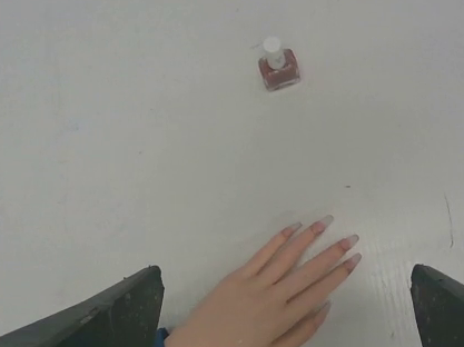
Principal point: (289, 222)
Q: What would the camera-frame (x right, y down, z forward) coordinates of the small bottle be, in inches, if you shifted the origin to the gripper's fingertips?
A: [-0.3, -6.4, 9.6]
